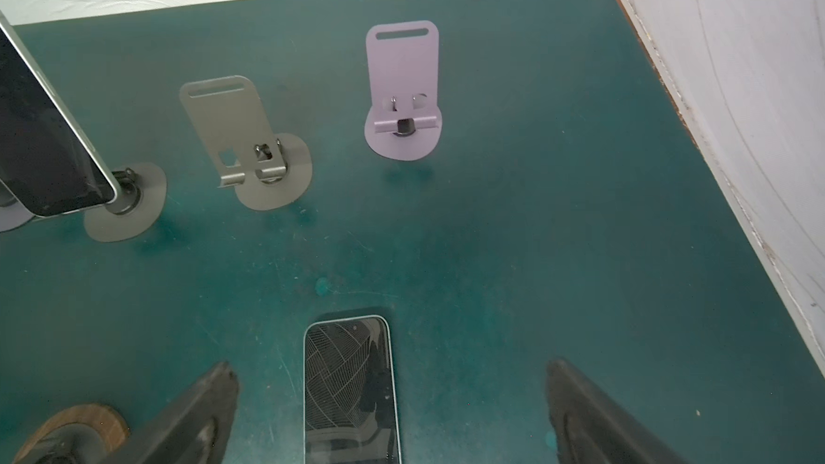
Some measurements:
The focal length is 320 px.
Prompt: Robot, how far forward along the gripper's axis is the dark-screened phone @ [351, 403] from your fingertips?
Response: roughly 90 millimetres

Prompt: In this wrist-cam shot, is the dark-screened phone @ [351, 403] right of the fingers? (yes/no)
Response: no

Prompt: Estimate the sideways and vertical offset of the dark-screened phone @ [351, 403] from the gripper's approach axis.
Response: 28 millimetres left / 156 millimetres down

